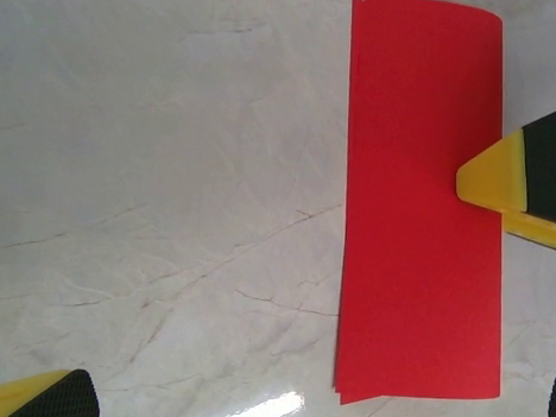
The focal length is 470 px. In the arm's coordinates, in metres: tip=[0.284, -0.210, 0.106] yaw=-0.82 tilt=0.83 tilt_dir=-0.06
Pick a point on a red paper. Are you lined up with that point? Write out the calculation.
Red paper: pixel (421, 303)
Going straight down, the gripper lands at: (161, 335)
Error right in the picture: about 0.121 m
Error up in the picture: about 0.003 m
Picture right, in the arm's axes = (cos(yaw), sin(yaw)) = (cos(-0.82), sin(-0.82)) = (0.682, -0.731)
Picture up, in the arm's axes = (-sin(yaw), cos(yaw)) = (0.731, 0.682)
Move = error right * picture right + error up * picture up = 0.121 * (0.682, -0.731) + 0.003 * (0.731, 0.682) = (0.085, -0.086) m
Goal = tip + move = (0.284, -0.210) + (0.085, -0.086) = (0.369, -0.296) m
Distance to move = sqrt(0.085^2 + (-0.086)^2) = 0.121 m
Lined up (within 0.02 m)? 0.121 >= 0.02, so no
